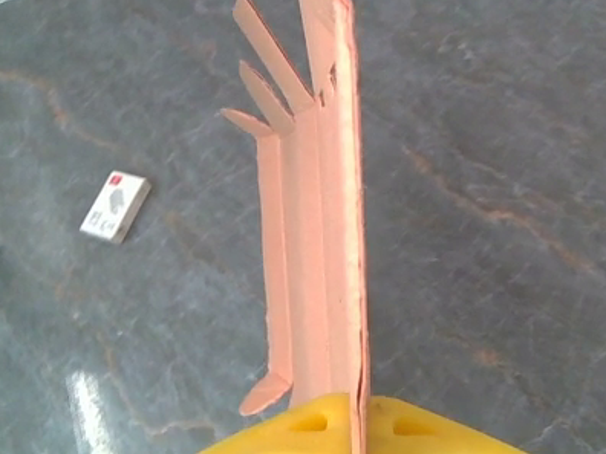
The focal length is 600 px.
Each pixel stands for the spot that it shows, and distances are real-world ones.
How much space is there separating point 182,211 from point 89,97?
16.4 centimetres

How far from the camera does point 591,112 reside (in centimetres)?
48.4

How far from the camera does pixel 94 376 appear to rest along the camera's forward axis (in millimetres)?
456

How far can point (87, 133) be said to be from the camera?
1.829 ft

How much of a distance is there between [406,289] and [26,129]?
14.85 inches

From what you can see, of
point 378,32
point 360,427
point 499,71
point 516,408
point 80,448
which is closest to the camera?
point 360,427

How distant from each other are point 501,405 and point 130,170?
0.35 meters

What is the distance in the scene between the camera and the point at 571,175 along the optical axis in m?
0.46

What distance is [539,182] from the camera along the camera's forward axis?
1.523 feet

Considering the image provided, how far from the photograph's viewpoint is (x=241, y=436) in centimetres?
8.0

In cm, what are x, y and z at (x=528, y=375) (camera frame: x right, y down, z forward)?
(15.6, 10.3, 40.4)

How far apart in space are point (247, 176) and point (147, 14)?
0.754 feet

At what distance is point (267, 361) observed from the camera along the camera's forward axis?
17.31 inches

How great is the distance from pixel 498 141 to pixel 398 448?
451mm

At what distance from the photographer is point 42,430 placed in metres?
0.45

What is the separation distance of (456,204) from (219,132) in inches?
8.53

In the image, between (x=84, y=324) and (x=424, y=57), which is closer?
(x=84, y=324)

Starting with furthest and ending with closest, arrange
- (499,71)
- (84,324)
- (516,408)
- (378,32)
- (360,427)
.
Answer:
(378,32)
(499,71)
(84,324)
(516,408)
(360,427)

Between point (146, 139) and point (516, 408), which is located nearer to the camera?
point (516, 408)

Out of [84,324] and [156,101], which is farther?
[156,101]

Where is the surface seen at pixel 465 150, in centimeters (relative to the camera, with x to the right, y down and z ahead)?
(13.6, -6.4, 48.8)

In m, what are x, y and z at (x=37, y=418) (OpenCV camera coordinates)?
(-0.187, 0.135, 0.450)

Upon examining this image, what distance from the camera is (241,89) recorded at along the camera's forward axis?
0.55m
